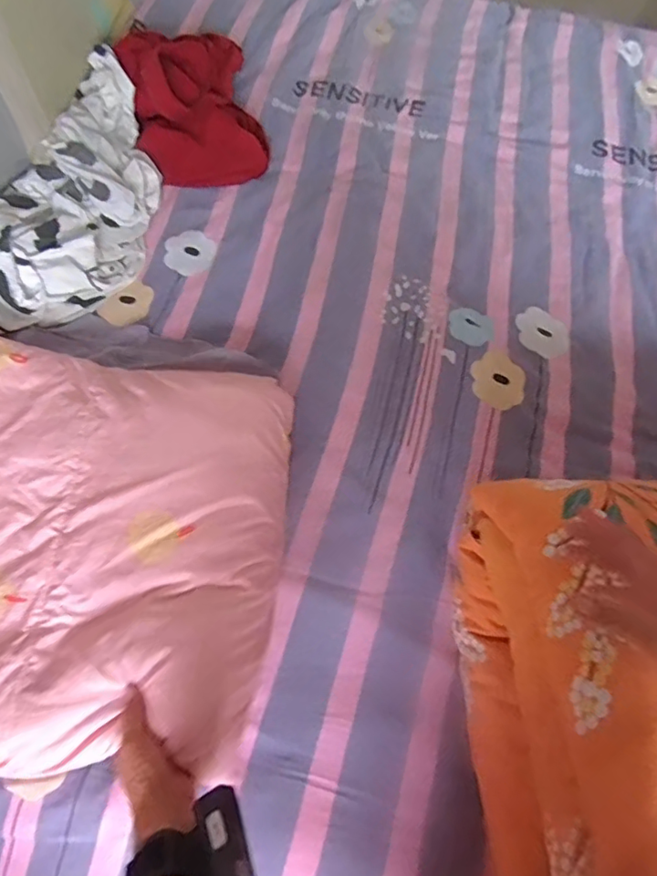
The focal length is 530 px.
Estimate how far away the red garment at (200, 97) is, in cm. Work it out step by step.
Endpoints: (143, 27), (184, 188)
True size ~ 28.2 cm
Size in pixels = sqrt((184 - 143)**2 + (188 - 27)**2) = 166 px
Depth = focal length * true size / size in pixels = 530 * 28.2 / 166 = 90.0 cm
